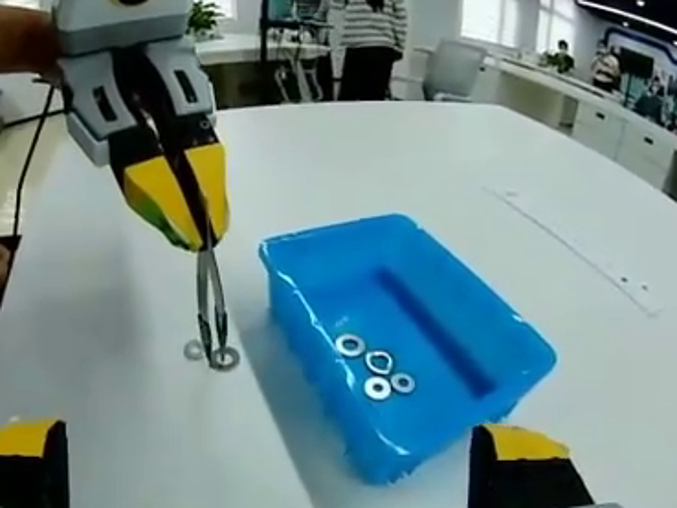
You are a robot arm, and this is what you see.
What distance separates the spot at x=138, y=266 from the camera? Roughly 296 mm
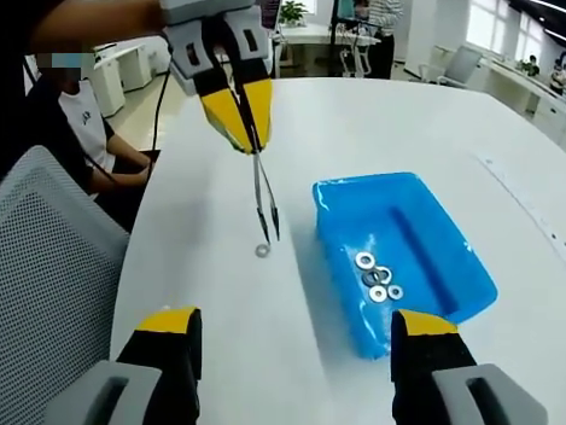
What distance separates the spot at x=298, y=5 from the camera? Roughly 2320 mm
